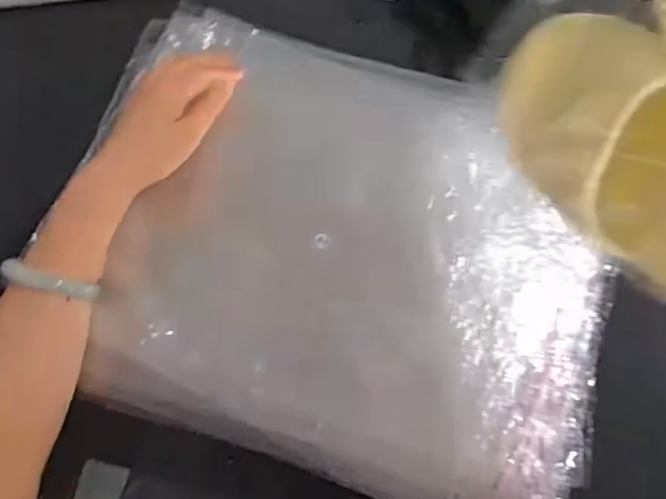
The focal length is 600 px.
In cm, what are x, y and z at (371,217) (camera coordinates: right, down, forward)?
(2.8, -2.4, 47.2)

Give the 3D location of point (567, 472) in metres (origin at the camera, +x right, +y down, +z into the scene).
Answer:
(0.157, 0.152, 0.428)

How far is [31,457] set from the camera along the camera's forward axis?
0.386 m

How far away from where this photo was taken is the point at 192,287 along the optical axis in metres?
0.445

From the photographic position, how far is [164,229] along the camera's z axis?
45.5 centimetres

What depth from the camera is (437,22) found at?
0.539m

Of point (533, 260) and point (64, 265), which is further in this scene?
point (533, 260)

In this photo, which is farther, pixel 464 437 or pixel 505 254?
pixel 505 254

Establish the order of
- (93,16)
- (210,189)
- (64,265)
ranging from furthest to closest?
(93,16)
(210,189)
(64,265)

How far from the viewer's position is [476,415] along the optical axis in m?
0.429

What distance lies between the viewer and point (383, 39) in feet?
1.797

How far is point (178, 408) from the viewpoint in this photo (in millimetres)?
421

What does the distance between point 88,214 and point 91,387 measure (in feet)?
0.420

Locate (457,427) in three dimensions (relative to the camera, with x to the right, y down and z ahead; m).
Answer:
(0.083, 0.123, 0.424)

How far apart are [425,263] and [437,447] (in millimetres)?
132

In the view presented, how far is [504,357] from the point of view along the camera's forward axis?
447 millimetres

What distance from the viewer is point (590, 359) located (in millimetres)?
458

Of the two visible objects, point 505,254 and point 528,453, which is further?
point 505,254

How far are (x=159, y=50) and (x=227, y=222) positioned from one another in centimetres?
17.6

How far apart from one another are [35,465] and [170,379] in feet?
0.349

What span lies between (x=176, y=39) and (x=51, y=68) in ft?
0.423

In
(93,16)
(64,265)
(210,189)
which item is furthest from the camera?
(93,16)

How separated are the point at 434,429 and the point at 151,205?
0.863 feet
